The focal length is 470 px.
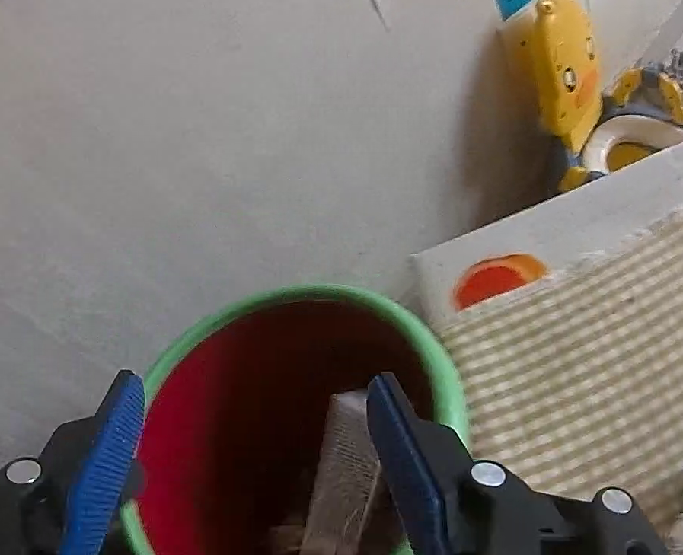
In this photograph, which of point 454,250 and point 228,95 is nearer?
point 454,250

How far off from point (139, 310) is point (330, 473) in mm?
322

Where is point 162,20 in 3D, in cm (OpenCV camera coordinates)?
(-15.0, -22.9, 34.8)

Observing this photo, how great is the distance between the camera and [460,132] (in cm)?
63.2

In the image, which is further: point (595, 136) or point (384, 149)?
point (595, 136)

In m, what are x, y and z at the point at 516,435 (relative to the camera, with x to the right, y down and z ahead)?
(0.103, 0.089, 0.246)

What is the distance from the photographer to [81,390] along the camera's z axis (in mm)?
514

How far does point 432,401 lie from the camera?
244mm

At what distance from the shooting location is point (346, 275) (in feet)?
2.15

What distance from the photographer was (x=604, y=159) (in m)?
0.67

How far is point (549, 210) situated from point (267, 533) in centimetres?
37.4

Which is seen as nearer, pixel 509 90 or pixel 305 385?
pixel 305 385

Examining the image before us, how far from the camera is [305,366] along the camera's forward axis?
39.8cm

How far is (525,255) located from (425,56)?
13.25 inches

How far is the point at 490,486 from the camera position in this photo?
77mm

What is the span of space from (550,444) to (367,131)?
416 millimetres

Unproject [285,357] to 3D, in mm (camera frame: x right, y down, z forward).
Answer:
(-46, 67, 389)

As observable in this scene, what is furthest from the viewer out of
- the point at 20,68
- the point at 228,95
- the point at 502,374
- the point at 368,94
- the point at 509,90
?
the point at 509,90

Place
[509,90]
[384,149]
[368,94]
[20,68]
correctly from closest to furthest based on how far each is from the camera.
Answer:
[20,68], [368,94], [384,149], [509,90]

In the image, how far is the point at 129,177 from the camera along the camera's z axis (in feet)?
1.35

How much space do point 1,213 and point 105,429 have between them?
39.0 cm

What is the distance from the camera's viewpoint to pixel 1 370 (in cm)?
43.4

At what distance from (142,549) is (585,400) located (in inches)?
11.61
